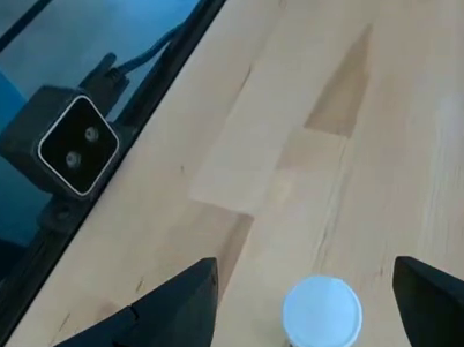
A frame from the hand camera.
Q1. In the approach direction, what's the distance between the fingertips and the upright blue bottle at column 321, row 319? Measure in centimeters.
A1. Around 0.5 centimeters to go.

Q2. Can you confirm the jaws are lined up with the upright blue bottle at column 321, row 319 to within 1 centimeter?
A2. No

